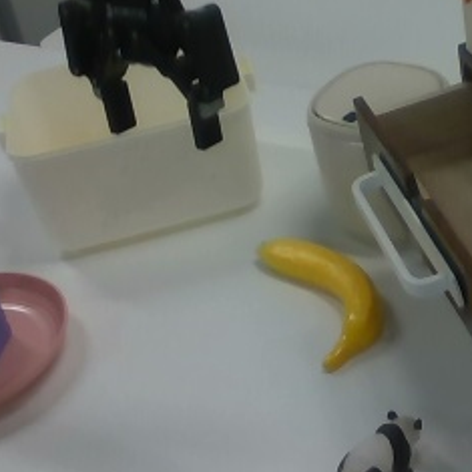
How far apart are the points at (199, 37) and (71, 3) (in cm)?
13.0
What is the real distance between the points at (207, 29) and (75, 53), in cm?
13.7
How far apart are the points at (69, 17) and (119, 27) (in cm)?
5.4
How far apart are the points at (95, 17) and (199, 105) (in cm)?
10.4
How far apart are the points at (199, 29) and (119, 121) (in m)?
0.140
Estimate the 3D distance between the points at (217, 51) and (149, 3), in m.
0.058
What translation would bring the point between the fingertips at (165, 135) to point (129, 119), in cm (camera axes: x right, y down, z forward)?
-3.3, -1.3, 2.6
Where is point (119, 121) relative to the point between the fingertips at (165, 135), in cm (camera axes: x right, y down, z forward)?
-3.9, -1.1, 1.9
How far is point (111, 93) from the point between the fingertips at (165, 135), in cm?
5.4
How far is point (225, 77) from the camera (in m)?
0.846
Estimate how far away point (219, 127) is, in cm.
87.0
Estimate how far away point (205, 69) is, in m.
0.830
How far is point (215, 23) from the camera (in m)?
0.835
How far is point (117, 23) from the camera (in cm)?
86.5
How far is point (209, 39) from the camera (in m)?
0.839
